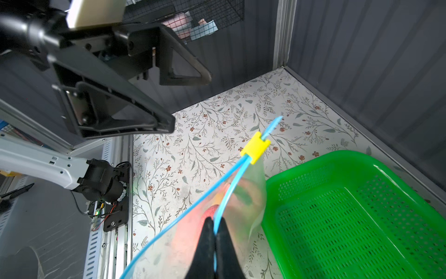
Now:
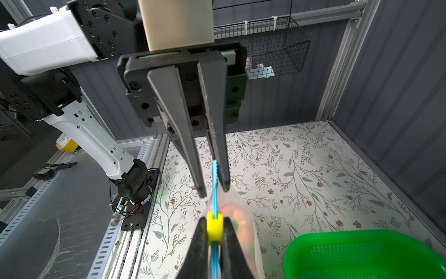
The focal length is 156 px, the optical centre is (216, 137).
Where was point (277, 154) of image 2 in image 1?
[242, 113]
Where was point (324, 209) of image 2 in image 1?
[288, 149]
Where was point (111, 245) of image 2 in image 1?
[97, 249]
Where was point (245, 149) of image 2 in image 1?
[211, 116]
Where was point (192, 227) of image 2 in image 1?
[175, 204]
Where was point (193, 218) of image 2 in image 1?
[174, 196]
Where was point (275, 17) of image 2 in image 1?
out of view
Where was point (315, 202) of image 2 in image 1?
[280, 146]
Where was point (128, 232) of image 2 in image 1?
[112, 231]
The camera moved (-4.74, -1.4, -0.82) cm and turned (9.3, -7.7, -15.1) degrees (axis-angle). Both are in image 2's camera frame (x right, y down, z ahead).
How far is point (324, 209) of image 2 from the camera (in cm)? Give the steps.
In image 1: (288, 149)
Lens distortion: small, but non-square pixels can throw off triangulation
Depth by eye ~ 42.9 cm
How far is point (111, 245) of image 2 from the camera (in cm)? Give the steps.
In image 1: (97, 249)
Lens distortion: small, but non-square pixels can throw off triangulation
Depth by eye ~ 43.7 cm
